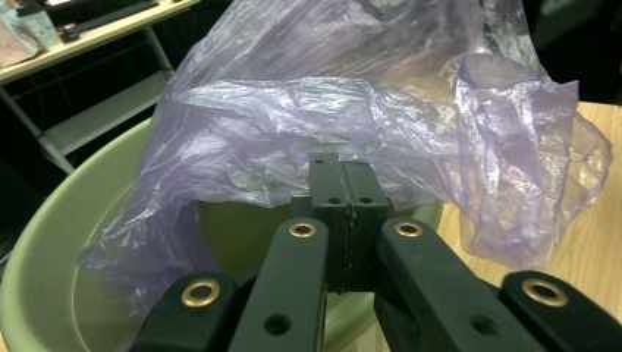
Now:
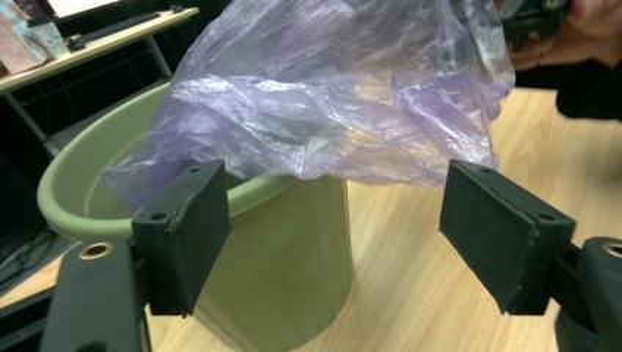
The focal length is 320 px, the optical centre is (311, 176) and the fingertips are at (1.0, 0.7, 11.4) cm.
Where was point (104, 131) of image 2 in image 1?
[97, 175]
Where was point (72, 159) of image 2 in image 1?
[54, 222]
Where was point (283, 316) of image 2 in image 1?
out of view
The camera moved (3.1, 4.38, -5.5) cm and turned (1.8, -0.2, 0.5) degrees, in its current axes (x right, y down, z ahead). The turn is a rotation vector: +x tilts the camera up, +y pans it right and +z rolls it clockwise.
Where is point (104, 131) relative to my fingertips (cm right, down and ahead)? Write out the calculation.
Same point in image 1: (97, 175)
Lens distortion: small
With the camera's turn undone = (97, 175) rotated by (-1.8, 0.2, -0.5) degrees = (99, 187)
Parallax in y = 187 - 131 = 56 px
Pixels from centre = 187 - 176 = 11 px
Depth = (focal length * move down - pixels from centre * move ahead) / parallax = (320 * 4.38 - 11 * (-5.5)) / 56 = (1401.6 - (-60.5)) / 56 = 1462.1 / 56 = 26.1 cm
Right of the camera = (x - centre x) * depth / focal length = (104 - 311) * 26.1 / 320 = -16.9 cm
Down from the camera = (y - centre y) * depth / focal length = (131 - 176) * 26.1 / 320 = -3.7 cm
From the fingertips = (right, down, depth) - fingertips = (-16.9, -3.7, 26.1) - (1.0, 0.7, 11.4) = (-17.9, -4.4, 14.7) cm
Between the fingers? no
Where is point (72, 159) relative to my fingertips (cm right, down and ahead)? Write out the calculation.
Same point in image 1: (54, 222)
Lens distortion: small
With the camera's turn undone = (54, 222) rotated by (-1.8, 0.2, -0.5) degrees = (55, 234)
Parallax in y = 234 - 159 = 75 px
Pixels from centre = 234 - 176 = 58 px
Depth = (focal length * move down - pixels from centre * move ahead) / parallax = (320 * 4.38 - 58 * (-5.5)) / 75 = (1401.6 - (-319)) / 75 = 1720.6 / 75 = 22.9 cm
Right of the camera ≈ -17.3 cm
Down from the camera ≈ -1.2 cm
From the fingertips = (right, down, depth) - fingertips = (-17.3, -1.2, 22.9) - (1.0, 0.7, 11.4) = (-18.3, -1.9, 11.5) cm
Between the fingers? no
